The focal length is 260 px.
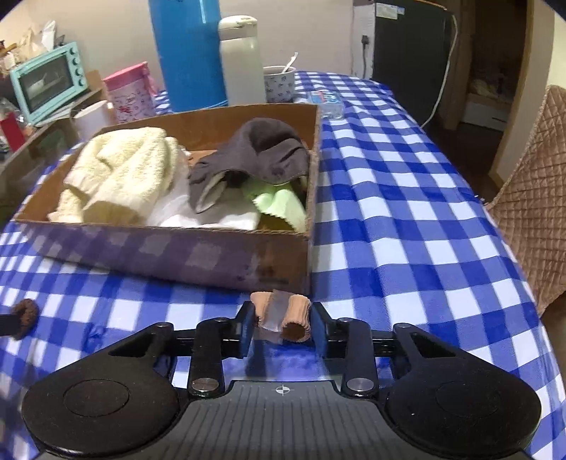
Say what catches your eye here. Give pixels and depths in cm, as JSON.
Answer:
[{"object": "cardboard box", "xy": [169, 254], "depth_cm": 17.2}, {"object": "rolled tan sock", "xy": [295, 315], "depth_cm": 12.7}]

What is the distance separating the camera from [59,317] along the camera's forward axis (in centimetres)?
17.9

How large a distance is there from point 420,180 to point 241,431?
1.022 ft

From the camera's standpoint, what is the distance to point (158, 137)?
24.2cm

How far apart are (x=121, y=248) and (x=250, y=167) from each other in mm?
119

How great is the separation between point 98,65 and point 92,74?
0.057 metres

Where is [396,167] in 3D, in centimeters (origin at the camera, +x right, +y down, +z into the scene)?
(14.1, -9.6, 29.6)

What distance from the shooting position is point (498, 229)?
234 mm

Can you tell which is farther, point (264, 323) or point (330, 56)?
point (330, 56)

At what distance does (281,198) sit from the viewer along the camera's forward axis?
0.211 meters

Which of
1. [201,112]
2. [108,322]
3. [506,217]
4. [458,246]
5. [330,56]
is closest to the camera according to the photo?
[108,322]

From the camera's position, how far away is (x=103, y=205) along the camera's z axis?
0.186 metres

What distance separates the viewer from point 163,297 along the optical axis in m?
0.195

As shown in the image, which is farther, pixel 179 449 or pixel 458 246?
pixel 458 246

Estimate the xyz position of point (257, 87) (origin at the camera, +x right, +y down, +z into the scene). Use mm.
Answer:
(-41, -257, 377)

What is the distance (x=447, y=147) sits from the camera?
1800 millimetres

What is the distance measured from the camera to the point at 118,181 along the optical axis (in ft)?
0.677

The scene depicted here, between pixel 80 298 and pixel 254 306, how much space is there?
0.189m
